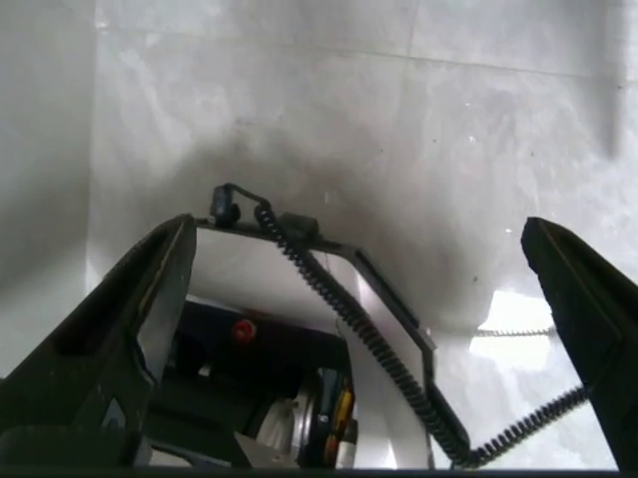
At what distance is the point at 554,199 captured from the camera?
65.8cm

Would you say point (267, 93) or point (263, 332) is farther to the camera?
point (267, 93)

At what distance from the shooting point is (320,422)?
1.814 feet

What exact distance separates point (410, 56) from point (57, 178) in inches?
25.21

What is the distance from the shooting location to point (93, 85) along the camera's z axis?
0.81 m

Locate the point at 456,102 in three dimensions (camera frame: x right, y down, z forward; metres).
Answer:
(0.216, -0.213, 0.676)

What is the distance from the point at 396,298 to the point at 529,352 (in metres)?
0.32

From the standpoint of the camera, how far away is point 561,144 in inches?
25.48

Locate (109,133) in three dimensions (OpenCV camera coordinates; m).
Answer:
(-0.388, -0.196, 0.818)

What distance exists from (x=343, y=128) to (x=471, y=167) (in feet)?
0.71

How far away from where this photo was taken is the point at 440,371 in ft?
2.44

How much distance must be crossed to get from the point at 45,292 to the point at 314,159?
1.821 feet

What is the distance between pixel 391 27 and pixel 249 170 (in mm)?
330

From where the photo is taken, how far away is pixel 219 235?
534 mm

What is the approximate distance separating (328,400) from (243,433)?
0.17 meters

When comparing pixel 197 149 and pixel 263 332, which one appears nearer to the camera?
pixel 263 332

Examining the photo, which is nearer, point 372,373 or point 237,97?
point 372,373

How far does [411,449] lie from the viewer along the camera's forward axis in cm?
52.9

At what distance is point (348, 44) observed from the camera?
0.70 metres

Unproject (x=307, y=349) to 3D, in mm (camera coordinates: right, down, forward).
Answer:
(-14, 137, 537)

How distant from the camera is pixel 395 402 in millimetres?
520
